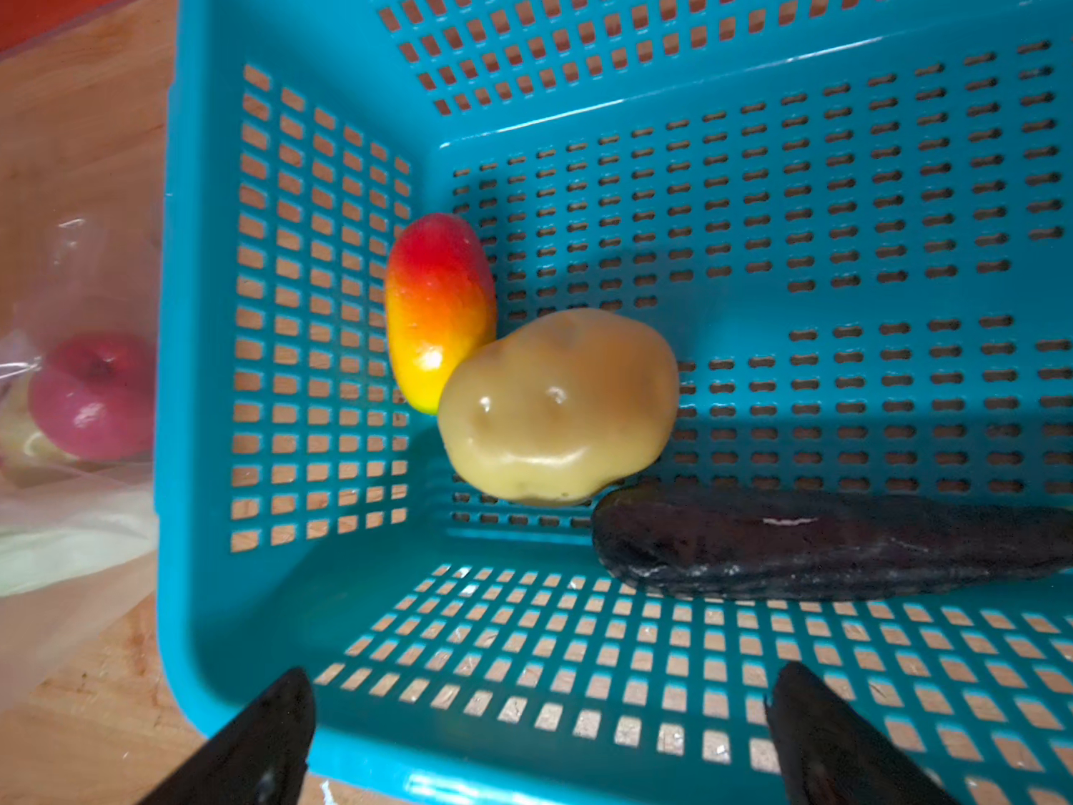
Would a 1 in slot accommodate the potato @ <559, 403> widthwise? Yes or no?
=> No.
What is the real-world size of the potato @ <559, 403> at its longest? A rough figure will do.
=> About 4 in.
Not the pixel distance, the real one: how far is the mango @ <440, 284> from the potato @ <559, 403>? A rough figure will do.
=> About 3 in.
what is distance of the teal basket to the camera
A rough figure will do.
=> About 7 in.
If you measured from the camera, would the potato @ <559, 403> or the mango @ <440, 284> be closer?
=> The potato.
